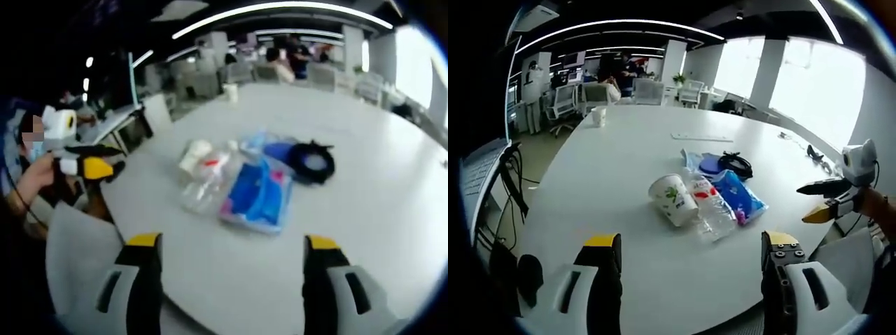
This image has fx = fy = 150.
How far away does the paper cup at pixel x=673, y=198 sit from the point where this was shot? In centimetres, please.
24.9 centimeters or so.
How far away does the plastic bottle at pixel x=712, y=206 sit from the point where this was shot? In centimetres, please.
26.2 centimeters or so.
How far away does pixel x=778, y=213 sit from the point where this was shot? In centimetres, please.
33.6 centimeters or so.
How far away does the desk at pixel x=623, y=139 sit from the point where this was shot? In centimetres, please.
49.5 centimeters or so.
How far away does pixel x=640, y=134 sit from the point where this was shot? In centimetres, please.
55.4 centimeters or so.
